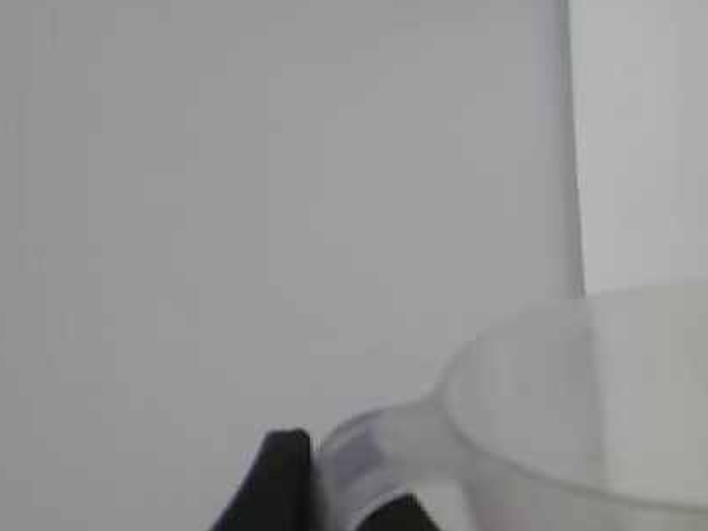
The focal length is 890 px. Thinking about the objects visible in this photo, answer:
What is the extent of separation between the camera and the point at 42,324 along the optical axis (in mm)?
432

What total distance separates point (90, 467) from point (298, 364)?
4.73 inches

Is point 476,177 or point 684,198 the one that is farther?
point 476,177

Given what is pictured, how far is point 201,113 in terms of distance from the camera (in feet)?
1.704

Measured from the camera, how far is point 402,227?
54.4 cm

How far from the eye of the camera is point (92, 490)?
408mm

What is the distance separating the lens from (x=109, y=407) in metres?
0.428

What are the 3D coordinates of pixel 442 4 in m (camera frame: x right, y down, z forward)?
(0.061, -0.182, 0.634)

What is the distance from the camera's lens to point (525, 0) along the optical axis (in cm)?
67.1

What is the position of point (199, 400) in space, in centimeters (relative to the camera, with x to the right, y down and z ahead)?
(-7.8, 6.8, 44.7)

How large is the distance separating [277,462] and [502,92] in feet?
1.800

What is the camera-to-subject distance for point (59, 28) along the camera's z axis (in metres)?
0.498

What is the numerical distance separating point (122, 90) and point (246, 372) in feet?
0.579

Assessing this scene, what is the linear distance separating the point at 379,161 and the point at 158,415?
216 millimetres

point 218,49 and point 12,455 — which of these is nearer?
point 12,455

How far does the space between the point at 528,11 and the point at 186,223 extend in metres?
0.329

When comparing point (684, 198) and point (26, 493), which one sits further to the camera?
point (684, 198)

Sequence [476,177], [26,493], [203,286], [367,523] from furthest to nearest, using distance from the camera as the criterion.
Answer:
1. [476,177]
2. [203,286]
3. [26,493]
4. [367,523]

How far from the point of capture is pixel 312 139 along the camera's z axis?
54.3 cm

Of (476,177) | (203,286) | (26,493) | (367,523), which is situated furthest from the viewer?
(476,177)

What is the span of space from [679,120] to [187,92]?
0.281 metres

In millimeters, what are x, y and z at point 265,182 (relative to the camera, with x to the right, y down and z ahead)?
(-51, -48, 517)

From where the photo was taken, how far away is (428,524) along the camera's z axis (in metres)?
0.095
